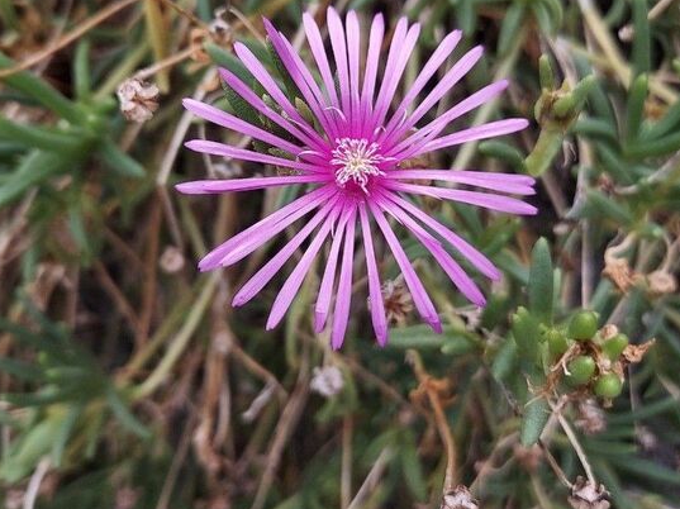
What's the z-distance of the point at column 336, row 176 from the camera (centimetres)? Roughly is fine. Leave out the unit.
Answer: 17
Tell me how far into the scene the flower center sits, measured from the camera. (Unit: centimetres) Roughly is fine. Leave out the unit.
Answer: 17
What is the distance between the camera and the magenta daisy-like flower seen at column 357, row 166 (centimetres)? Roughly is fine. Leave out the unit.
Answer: 17
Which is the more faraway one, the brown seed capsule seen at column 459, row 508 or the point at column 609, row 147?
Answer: point at column 609, row 147
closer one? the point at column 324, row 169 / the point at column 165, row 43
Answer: point at column 324, row 169
